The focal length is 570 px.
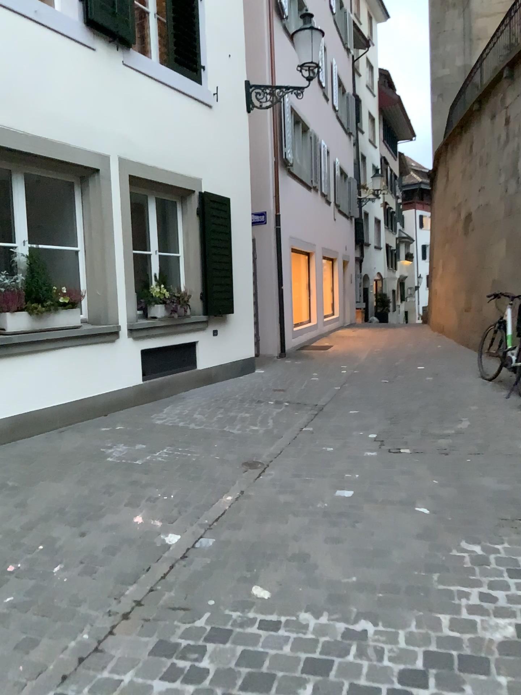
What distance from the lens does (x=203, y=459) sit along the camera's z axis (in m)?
4.32

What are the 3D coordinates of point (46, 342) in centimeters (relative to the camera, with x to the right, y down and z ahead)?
(-184, 2, 495)

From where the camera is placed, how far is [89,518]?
324 cm

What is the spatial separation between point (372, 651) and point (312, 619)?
0.30 m

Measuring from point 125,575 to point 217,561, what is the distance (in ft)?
1.41

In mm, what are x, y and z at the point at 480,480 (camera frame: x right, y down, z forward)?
(1356, 863, 3527)

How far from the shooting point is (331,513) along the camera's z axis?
3.23 m

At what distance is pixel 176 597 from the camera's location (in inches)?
96.6

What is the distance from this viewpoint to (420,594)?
2.32m

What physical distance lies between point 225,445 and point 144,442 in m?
0.67

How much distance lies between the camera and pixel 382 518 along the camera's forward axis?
10.2ft

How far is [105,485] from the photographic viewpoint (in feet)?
12.2

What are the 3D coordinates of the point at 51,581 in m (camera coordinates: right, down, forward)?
(-0.94, 1.09, 2.61)

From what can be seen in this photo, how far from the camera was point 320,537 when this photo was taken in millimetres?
2930

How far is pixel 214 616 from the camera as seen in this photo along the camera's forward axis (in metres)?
2.30

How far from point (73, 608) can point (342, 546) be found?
4.13ft

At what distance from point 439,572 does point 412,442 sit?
202cm
